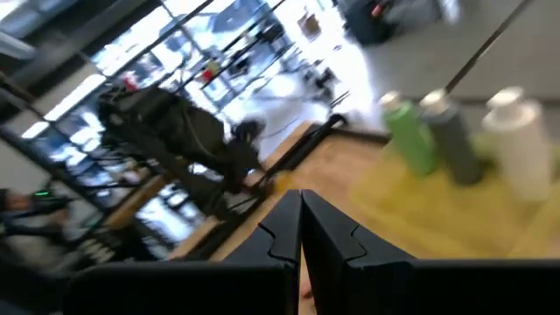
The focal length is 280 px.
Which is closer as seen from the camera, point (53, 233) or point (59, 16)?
point (53, 233)

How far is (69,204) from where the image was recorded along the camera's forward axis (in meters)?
1.705

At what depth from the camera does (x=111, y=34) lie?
3.951 m

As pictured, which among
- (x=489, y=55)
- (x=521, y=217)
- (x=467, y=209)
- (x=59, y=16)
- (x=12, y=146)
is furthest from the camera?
(x=59, y=16)

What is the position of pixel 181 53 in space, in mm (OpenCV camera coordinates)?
(-1453, -1502, 4256)

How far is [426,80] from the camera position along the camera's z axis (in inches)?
88.06

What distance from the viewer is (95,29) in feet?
12.740

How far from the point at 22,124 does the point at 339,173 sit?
4250 millimetres

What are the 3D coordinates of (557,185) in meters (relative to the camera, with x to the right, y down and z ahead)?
(0.333, 0.037, 0.337)

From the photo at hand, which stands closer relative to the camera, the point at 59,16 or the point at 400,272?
the point at 400,272

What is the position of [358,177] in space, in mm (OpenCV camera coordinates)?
(172, 50, 617)

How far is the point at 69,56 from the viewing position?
3830mm

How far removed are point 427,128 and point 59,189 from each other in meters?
1.868

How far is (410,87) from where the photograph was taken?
231.2 cm

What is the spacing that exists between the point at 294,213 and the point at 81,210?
2015 millimetres

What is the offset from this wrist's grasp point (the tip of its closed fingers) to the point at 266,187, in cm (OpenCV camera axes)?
(-4.4, 7.3, 67.3)

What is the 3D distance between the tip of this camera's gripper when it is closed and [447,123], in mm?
357

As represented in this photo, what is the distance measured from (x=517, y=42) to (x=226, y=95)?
3.408 metres

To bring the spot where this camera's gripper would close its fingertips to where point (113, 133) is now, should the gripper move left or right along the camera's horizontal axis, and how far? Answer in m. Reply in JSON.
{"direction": "left", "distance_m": 0.365}

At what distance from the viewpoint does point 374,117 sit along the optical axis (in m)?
2.301

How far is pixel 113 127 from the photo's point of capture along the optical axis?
59.7 centimetres

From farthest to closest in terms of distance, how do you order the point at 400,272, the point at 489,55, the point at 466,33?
the point at 466,33 > the point at 489,55 > the point at 400,272

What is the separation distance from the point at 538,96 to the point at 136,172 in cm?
240.4

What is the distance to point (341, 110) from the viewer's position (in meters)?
2.704

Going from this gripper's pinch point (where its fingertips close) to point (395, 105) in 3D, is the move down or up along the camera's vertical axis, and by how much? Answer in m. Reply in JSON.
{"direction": "up", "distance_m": 0.096}

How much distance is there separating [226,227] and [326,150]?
33.5 centimetres

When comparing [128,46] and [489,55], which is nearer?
[489,55]
